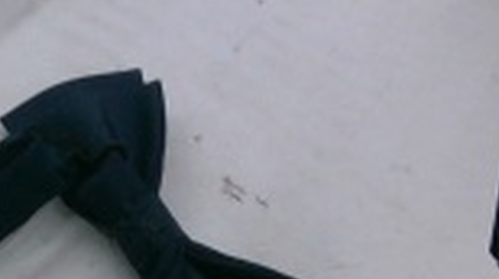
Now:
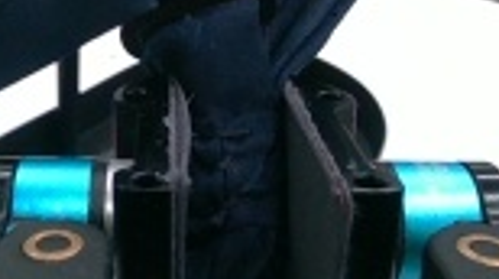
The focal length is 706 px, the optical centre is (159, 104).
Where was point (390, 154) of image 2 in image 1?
out of view
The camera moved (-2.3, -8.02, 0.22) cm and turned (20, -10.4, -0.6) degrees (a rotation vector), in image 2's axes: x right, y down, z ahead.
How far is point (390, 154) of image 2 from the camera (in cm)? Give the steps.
Same point in image 1: out of view, so can't triangulate
Depth ≈ 40.5 cm
